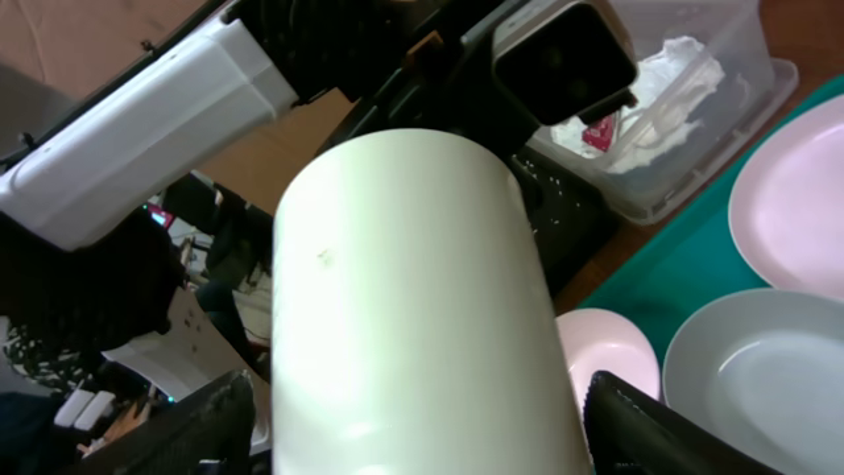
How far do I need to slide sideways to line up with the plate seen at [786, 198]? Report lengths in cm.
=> right 28.3
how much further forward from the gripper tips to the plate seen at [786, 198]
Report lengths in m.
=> 0.240
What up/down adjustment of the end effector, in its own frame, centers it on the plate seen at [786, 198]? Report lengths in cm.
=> down 3.9
